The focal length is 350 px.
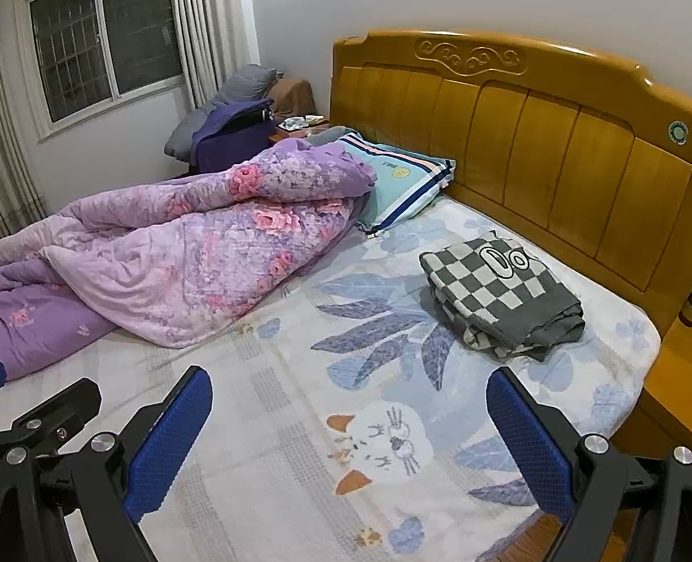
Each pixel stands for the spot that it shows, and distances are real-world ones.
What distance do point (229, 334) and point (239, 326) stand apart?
0.034m

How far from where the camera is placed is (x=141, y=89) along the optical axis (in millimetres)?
2333

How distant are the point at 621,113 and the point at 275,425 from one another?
1070 millimetres

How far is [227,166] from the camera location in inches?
80.28

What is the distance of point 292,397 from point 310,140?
1.219 m

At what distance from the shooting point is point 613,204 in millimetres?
698

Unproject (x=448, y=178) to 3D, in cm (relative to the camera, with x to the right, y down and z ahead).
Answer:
(36.2, -35.9, 117.7)

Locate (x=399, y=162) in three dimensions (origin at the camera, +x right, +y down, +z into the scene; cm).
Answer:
(19.9, -43.7, 124.5)

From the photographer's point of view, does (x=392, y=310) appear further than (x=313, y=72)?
No

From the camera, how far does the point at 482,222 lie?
109.0 centimetres

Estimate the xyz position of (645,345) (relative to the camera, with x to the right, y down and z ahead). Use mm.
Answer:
(728, 162, 623)

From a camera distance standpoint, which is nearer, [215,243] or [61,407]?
[61,407]

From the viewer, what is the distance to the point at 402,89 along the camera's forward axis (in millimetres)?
1259

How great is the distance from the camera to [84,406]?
11.7cm

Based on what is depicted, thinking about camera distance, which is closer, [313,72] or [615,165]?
[615,165]

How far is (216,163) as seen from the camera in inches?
79.02

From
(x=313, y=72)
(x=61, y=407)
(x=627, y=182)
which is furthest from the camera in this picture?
(x=313, y=72)

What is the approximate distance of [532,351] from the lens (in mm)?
705

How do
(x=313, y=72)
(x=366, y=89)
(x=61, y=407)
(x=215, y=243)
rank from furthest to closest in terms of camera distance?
(x=313, y=72), (x=366, y=89), (x=215, y=243), (x=61, y=407)

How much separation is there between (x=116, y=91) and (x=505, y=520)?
3.487 m

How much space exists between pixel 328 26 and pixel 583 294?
1873 mm

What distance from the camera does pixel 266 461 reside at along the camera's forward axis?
1.876 ft

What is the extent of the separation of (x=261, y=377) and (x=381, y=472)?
0.328 m
